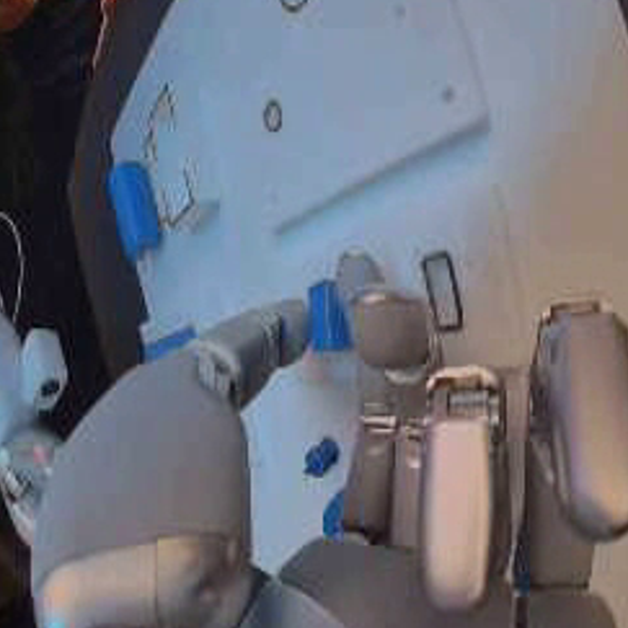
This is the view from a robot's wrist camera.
### Please tell me the depth of the spot at pixel (290, 492) as seen from the camera. (Unit: inches)
9.1 inches.

### Find the distance between the spot at pixel (345, 427) and the camera. (Unit: inches)
7.1 inches.

### What's the spatial distance between the spot at pixel (257, 99) and the spot at pixel (290, 492)? (Unit: inches)
7.8 inches.

